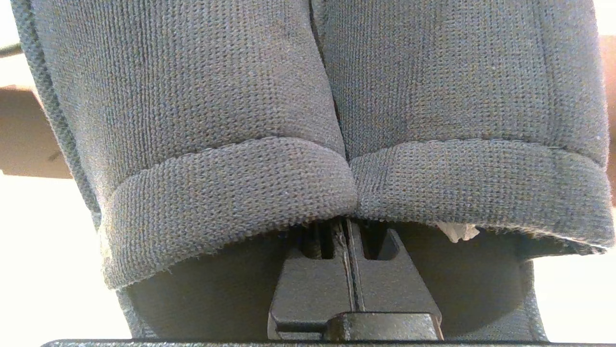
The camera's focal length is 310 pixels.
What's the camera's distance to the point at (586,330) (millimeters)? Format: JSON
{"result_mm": 767}
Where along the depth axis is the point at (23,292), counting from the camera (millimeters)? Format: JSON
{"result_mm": 781}
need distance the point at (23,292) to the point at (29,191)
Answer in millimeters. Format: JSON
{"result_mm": 313}
